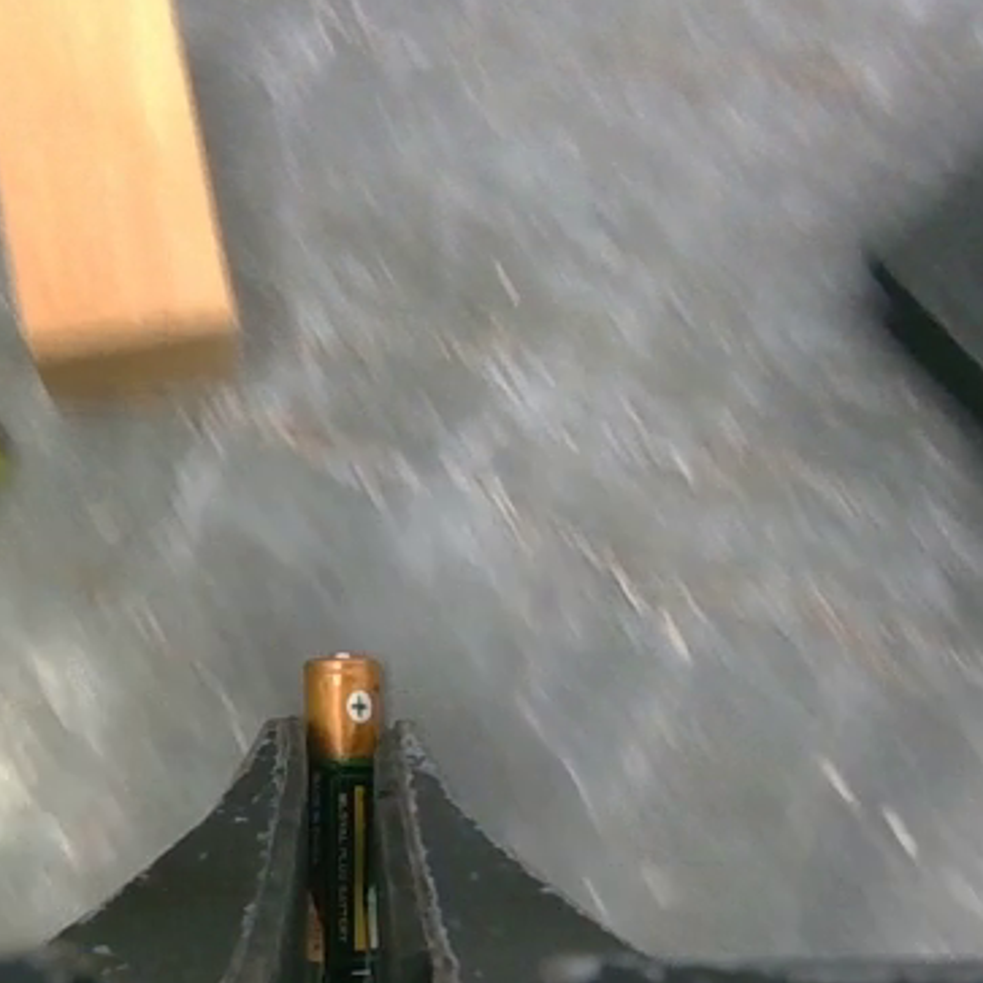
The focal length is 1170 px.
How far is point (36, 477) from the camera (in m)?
0.157
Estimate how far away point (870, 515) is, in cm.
16.5
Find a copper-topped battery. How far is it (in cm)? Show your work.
Location: (342, 675)
Opposite edges: (342, 653), (342, 759)
Size in pixels = 759 - 653 = 106 px
Actual size: about 1.3 cm
Distance = focal length * actual size / size in pixels = 1170 * 1.3 / 106 = 14.3 cm
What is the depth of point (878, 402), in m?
0.167
